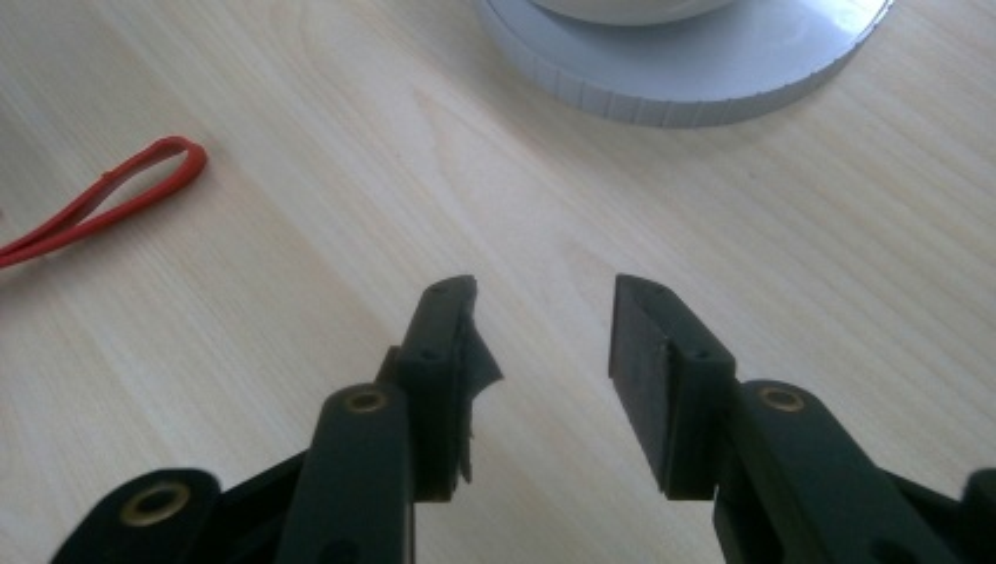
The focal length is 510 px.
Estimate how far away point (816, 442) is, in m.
0.061
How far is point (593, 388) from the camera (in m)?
0.162
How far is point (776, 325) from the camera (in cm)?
16.3
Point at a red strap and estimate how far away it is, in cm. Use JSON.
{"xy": [64, 229], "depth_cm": 19.0}
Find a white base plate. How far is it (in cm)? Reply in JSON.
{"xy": [710, 69], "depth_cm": 17.3}
